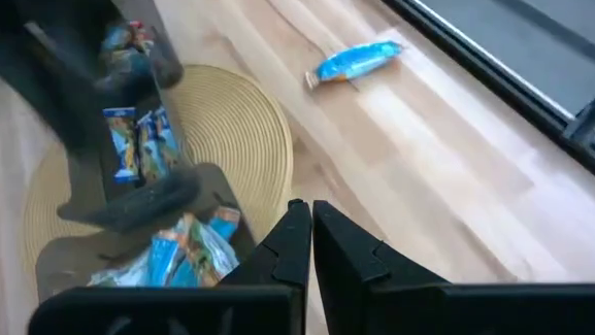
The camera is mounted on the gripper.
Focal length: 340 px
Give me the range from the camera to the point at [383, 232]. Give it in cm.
36.0
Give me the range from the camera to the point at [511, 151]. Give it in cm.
37.9
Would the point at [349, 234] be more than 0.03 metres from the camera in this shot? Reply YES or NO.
YES.
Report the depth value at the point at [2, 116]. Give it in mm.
515
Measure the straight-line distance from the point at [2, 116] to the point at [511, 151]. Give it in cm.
72.8
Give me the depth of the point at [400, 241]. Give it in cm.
35.3
